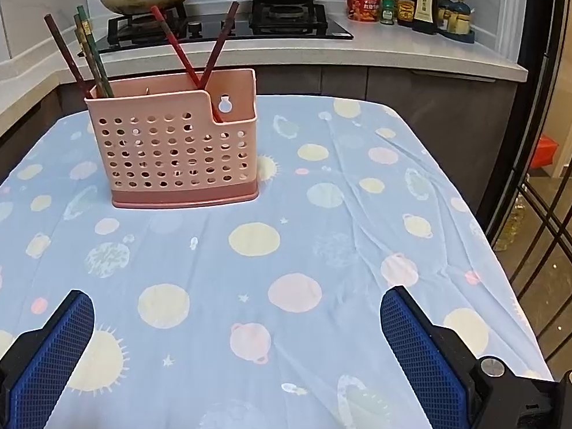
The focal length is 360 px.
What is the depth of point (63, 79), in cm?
81.2
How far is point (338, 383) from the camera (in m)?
0.24
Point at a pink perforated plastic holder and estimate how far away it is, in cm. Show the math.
Pixel: (166, 154)
Endpoints: (98, 146), (255, 134)
Size in pixels = √((255 - 98)² + (146 - 134)²) = 157 px
True size ≈ 17.8 cm
Distance = focal length · true size / size in pixels = 360 · 17.8 / 157 = 40.8 cm
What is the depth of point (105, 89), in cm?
38.9
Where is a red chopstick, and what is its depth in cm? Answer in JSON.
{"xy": [230, 16], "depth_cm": 34.9}
